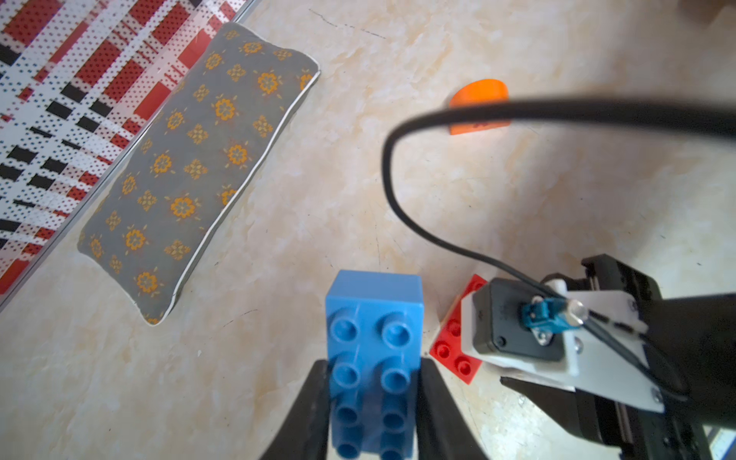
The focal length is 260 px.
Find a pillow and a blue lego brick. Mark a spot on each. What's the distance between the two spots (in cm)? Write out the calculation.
Pillow: pixel (197, 155), depth ≈ 30.9 cm
Blue lego brick: pixel (374, 304), depth ≈ 7.9 cm
Difference in the image plane ≈ 23.3 cm
Depth difference = 30.9 - 7.9 = 23.0 cm
Straight-line distance = sqrt(difference in the image plane^2 + depth difference^2) = sqrt(23.3^2 + 23.0^2) = 32.7 cm
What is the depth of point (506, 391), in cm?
23.1
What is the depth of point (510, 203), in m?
0.268
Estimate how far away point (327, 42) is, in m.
0.376
